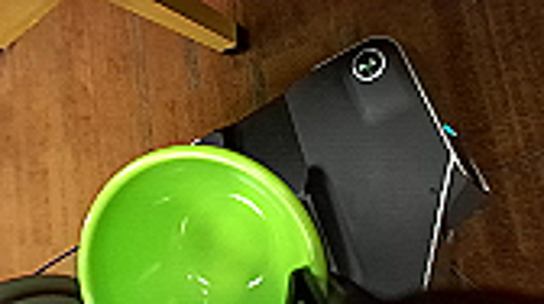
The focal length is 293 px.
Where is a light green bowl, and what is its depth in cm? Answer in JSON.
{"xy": [196, 238], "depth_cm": 16.6}
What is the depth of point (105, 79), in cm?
141.8
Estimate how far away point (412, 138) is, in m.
0.452
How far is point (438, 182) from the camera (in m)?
0.424
